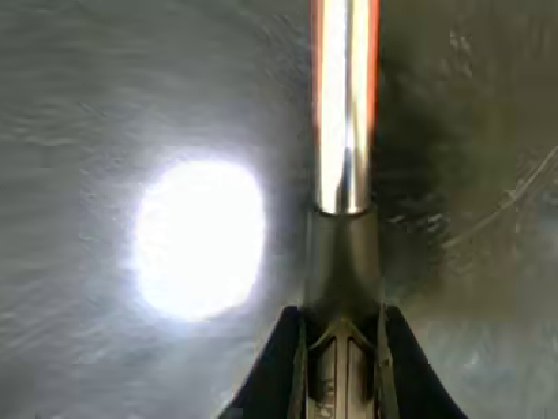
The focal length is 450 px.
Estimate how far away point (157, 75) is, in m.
0.105
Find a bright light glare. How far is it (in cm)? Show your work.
Pixel: (199, 235)
Endpoints: (132, 229), (263, 249)
Size in pixels = √((263 - 132)² + (249 - 229)²) = 133 px
True size ≈ 3.4 cm
Distance = focal length · true size / size in pixels = 450 · 3.4 / 133 = 11.5 cm
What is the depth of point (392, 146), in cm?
10.7
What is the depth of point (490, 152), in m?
0.107
